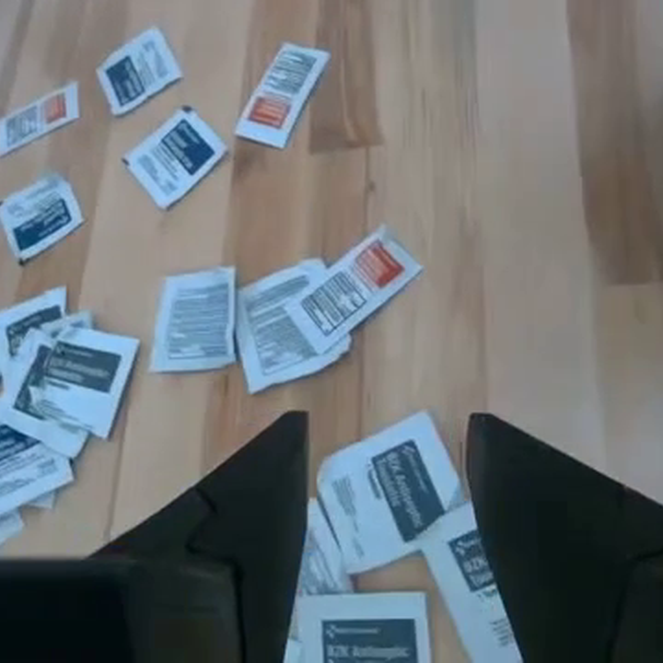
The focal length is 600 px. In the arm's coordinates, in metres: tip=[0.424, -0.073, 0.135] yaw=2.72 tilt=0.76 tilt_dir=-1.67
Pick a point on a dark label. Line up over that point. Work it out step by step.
Dark label: at (402, 477)
Spot straight below the gripper: (463, 501)
Offset right in the picture ≈ -0.024 m
Offset up in the picture ≈ 0.009 m
Picture right, in the arm's axes = (cos(yaw), sin(yaw)) = (cos(2.72), sin(2.72)) = (-0.912, 0.409)
Picture up, in the arm's axes = (-sin(yaw), cos(yaw)) = (-0.409, -0.912)
Move = offset right × picture right + offset up × picture up = -0.024 × (-0.912, 0.409) + 0.009 × (-0.409, -0.912) = (0.018, -0.018) m
New position = tip + move = (0.424, -0.073) + (0.018, -0.018) = (0.442, -0.091) m
Distance to move = √(0.018² + (-0.018)²) = 0.025 m
Lined up before moving (within 0.02 m)? 0.025 ≥ 0.02, so no
